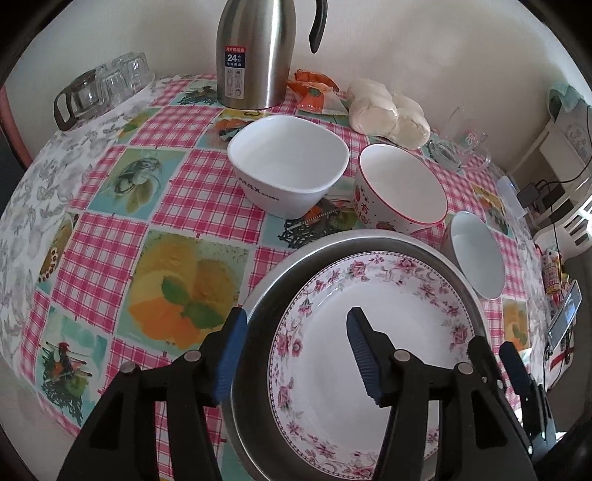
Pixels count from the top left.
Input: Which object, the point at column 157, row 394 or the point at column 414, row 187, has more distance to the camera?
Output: the point at column 414, row 187
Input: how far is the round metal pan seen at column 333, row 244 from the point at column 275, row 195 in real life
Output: 0.066 m
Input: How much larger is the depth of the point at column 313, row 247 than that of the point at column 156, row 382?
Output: 0.103 m
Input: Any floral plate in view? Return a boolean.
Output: true
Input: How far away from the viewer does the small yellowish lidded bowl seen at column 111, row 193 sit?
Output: no small yellowish lidded bowl in view
